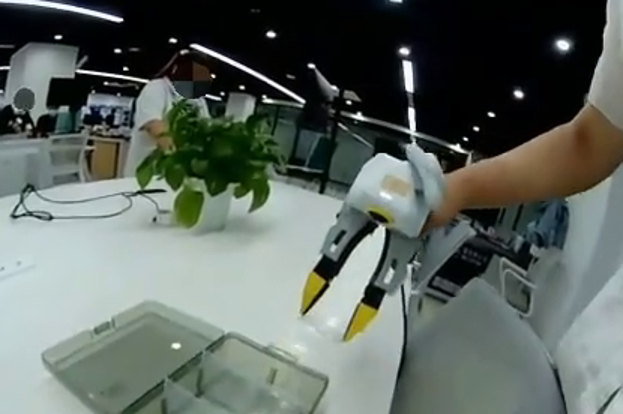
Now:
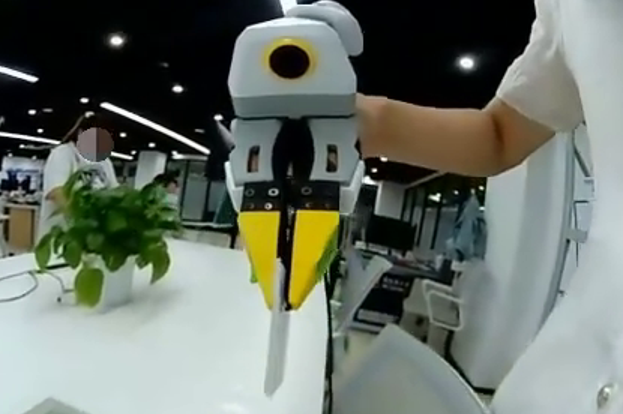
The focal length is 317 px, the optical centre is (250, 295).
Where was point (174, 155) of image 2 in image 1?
[264, 99]
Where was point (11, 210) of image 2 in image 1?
[95, 143]
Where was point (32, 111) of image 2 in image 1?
[117, 50]
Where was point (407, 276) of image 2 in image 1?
[486, 251]
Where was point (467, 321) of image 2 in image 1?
[537, 308]
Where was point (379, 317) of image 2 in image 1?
[452, 287]
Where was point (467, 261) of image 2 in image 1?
[546, 248]
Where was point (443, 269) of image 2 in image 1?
[521, 251]
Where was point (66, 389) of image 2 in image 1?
[163, 296]
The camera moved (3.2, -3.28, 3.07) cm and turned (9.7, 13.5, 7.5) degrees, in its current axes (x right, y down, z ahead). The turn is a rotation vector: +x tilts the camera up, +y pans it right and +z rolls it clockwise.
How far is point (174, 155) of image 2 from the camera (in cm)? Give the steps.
Same point in image 1: (264, 99)
Lens distortion: too large to triangulate
Depth ≈ 517.1 cm
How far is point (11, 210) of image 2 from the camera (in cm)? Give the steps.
Same point in image 1: (95, 143)
Lens distortion: too large to triangulate
Depth ≈ 341.6 cm
